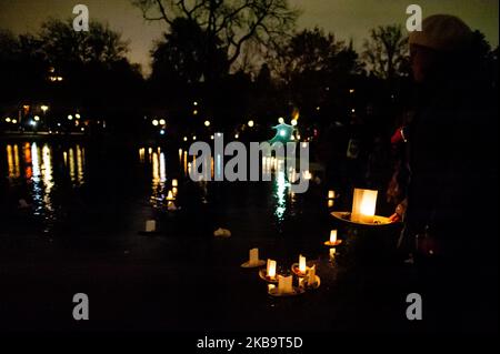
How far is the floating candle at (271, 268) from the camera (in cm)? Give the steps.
Edges: (271, 259), (270, 278)
Real size ~ 24.4 cm
Size in the image = sqrt((271 - 270)**2 + (278 - 259)**2) = 19 px
Focal length ~ 390 px
Distance from the camera = focal length * real size / size in the image = 390 * 24.4 / 19 = 500.8 cm
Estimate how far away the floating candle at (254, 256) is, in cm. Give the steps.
Edges: (253, 248), (254, 264)
Real size ~ 22.5 cm
Size in the image = sqrt((254 - 253)**2 + (264 - 248)**2) = 16 px
Distance from the camera = focal length * real size / size in the image = 390 * 22.5 / 16 = 548.4 cm
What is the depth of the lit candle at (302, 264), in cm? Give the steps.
Edges: (302, 255), (302, 274)
Real size ~ 24.9 cm
Size in the image = 274 - 255 = 19 px
Distance from the camera = focal length * real size / size in the image = 390 * 24.9 / 19 = 511.1 cm
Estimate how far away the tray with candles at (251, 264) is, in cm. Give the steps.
Edges: (240, 265), (265, 263)
Real size ~ 34.6 cm
Size in the image = sqrt((265 - 240)**2 + (265 - 263)**2) = 25 px
Distance from the camera = focal length * real size / size in the image = 390 * 34.6 / 25 = 539.8 cm
